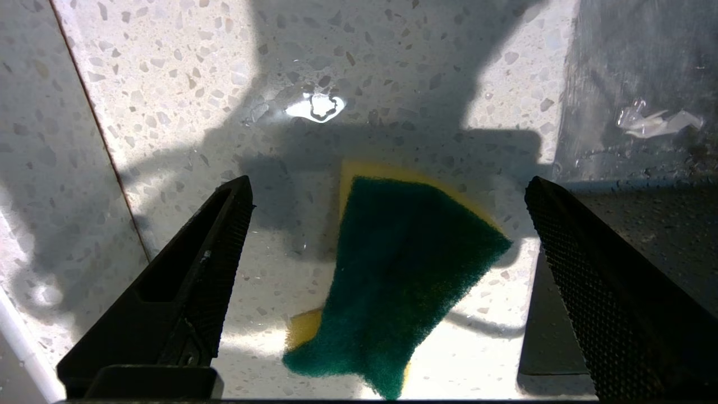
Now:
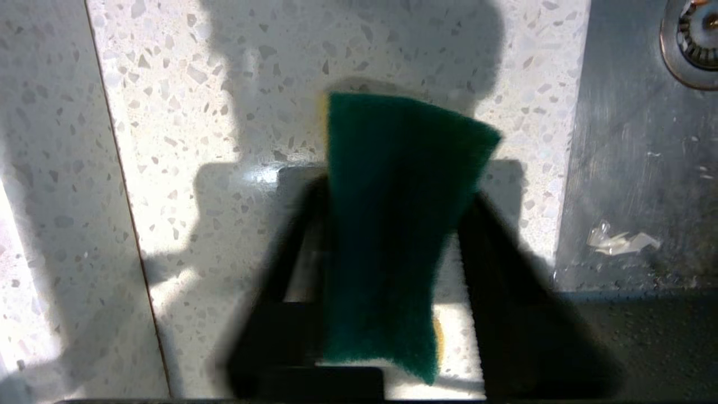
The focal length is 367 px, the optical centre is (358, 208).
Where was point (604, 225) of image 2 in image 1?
[638, 103]
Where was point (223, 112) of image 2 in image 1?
out of view
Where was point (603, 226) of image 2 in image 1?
[636, 104]
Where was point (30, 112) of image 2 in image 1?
out of view
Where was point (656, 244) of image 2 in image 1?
[698, 124]
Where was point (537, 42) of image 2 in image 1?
out of view
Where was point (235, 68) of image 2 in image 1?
out of view
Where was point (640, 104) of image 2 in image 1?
out of view
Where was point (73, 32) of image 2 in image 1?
out of view
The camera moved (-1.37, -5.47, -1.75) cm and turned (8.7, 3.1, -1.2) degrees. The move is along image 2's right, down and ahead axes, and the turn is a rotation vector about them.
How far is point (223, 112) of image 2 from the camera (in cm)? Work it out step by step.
In image 1: out of view, so can't triangulate
Depth: about 12.5 cm
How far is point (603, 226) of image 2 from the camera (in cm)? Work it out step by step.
In image 1: (636, 104)
Lens distortion: small
Corrected for the turn = (636, 104) rotated by (-8.7, -3.1, 1.2) degrees = (600, 170)
Parallax in y = 170 - 226 = -56 px
Pixels from centre = 170 - 208 = -38 px
Depth = (focal length * move down - pixels from centre * move ahead) / parallax = (367 * (-5.47) - (-38) * (-1.75)) / (-56) = (-2007.49 - 66.5) / (-56) = -2073.99 / (-56) = 37.0 cm
